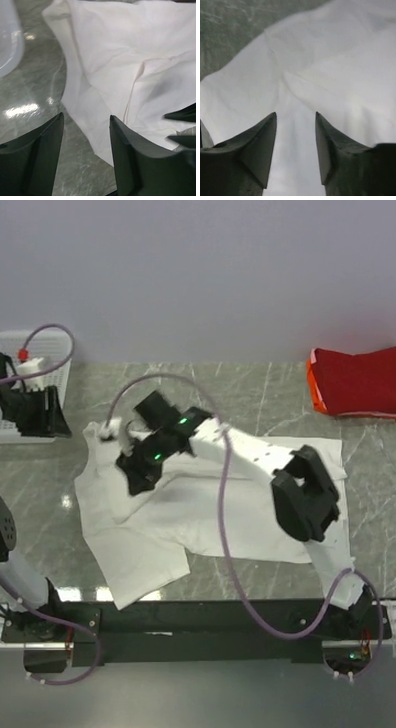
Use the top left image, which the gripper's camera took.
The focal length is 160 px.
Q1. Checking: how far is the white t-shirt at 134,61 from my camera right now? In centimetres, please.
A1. about 33.9 centimetres

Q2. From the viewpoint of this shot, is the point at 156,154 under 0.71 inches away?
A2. no

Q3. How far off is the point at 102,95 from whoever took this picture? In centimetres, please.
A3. about 33.3 centimetres

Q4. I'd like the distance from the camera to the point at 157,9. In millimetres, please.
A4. about 325 millimetres

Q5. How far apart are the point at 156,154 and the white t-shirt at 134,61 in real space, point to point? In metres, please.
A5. about 0.318 metres

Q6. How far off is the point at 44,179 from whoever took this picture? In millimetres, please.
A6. about 92 millimetres

